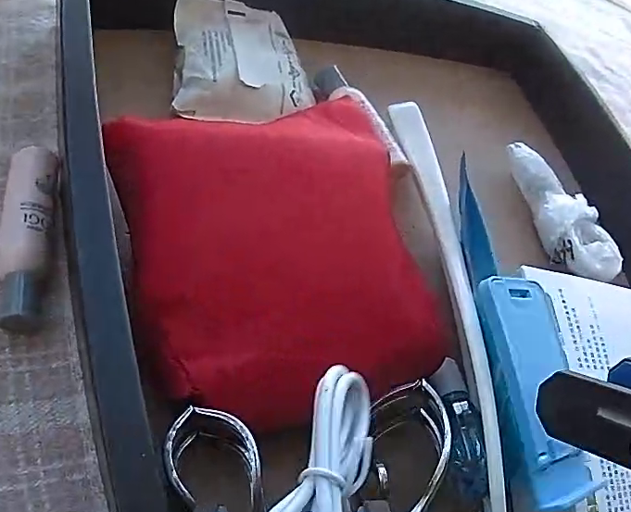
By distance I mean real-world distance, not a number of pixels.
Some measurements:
Operator: distance between point [334, 301] and point [627, 309]?
Robot: ~5.8 inches
Operator: What distance is point [627, 309] from the camera at?
Robot: ~9.1 inches
Operator: I need to know: is point [283, 75] nearer the camera than point [368, 199] is? Reply YES or NO.
Robot: NO
Operator: What depth does the camera see point [126, 402] at?
Robot: ~4.9 inches
Operator: What is the distance between point [283, 75] and point [368, 199], measured point to point?
Robot: ~3.8 inches
Operator: Estimate the real-world distance between point [126, 402] and point [363, 341].
Robot: ~3.0 inches
Operator: Of point [363, 341] and point [281, 51], which is a longer way from the camera?
Robot: point [281, 51]
